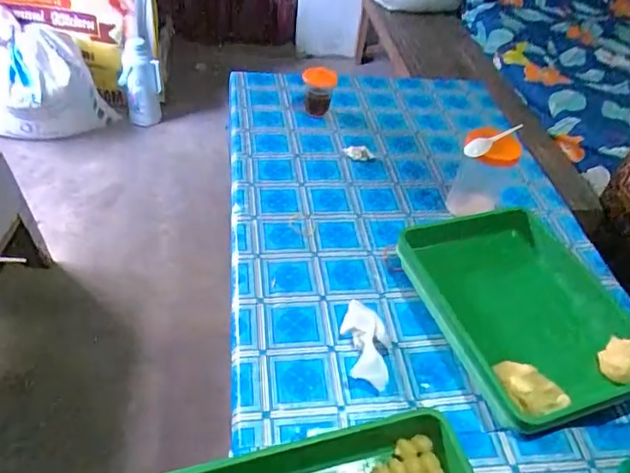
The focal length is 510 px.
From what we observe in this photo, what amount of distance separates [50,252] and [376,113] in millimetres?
1151

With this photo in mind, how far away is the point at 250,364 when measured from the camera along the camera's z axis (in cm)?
72.2

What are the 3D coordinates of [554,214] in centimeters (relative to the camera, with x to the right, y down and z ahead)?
(46.6, -4.2, 99.2)

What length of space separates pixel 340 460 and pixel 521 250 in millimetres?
485

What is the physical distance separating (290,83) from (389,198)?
0.441m

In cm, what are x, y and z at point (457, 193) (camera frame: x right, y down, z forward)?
(28.9, -8.8, 103.5)

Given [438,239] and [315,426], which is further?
[438,239]

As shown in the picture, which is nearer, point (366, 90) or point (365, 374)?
point (365, 374)

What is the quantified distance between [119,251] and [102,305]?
0.186 metres

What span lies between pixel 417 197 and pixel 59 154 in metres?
1.579

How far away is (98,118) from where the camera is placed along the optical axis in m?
2.076

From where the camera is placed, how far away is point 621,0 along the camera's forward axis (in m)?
2.090

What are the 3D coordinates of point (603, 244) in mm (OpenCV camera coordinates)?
(807, 23, 1424)

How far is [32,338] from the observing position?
1625 mm

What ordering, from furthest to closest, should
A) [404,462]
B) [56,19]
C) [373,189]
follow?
1. [56,19]
2. [373,189]
3. [404,462]

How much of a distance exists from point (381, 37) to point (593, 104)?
1.237m

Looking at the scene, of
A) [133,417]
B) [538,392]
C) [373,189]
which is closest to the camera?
[538,392]

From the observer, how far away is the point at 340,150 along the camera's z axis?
1.078 m

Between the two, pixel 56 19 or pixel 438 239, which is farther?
pixel 56 19

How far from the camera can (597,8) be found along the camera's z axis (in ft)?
6.842

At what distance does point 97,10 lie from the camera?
6.726 feet

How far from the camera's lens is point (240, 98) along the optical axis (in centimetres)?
127.1

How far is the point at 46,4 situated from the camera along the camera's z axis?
6.777ft
